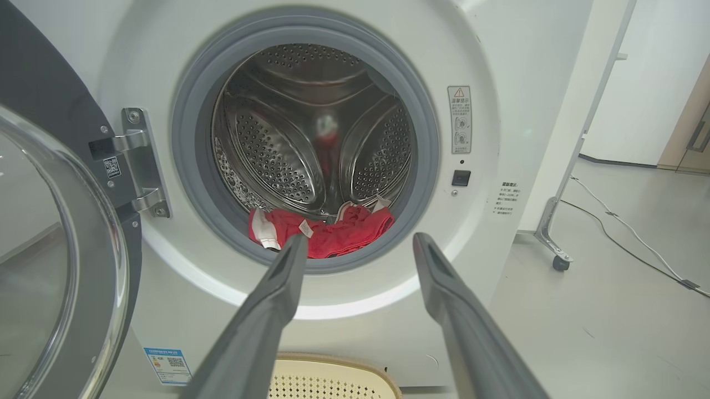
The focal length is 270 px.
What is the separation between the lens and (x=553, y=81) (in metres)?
0.272

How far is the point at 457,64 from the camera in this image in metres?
0.278

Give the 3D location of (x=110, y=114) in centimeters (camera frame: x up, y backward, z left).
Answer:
(11.7, -29.8, 28.5)

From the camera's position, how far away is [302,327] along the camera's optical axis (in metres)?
0.446

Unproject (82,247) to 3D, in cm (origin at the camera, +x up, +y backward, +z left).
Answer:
(-2.9, -23.2, 24.7)

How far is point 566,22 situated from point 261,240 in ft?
1.430

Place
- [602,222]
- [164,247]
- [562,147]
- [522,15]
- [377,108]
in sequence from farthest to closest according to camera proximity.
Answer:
[602,222] → [562,147] → [377,108] → [164,247] → [522,15]

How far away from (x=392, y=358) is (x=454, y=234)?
0.295 metres

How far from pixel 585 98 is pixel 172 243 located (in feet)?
4.125

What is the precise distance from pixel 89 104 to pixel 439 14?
0.353m

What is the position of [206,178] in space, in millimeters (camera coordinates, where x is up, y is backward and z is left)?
(49, -356, 199)

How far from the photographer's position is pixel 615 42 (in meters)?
0.810

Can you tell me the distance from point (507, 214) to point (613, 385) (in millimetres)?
664

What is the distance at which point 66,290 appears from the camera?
23.2 centimetres

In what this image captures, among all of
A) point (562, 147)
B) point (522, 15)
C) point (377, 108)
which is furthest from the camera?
point (562, 147)

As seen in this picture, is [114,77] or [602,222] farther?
[602,222]

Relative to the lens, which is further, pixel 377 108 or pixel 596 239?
pixel 596 239

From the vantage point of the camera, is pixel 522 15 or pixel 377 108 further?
pixel 377 108

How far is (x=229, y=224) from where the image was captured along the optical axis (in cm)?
37.5

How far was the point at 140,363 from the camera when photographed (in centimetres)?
50.3

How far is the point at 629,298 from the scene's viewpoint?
0.900 meters

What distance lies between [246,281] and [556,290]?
3.317 feet

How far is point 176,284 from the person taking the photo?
0.382 metres
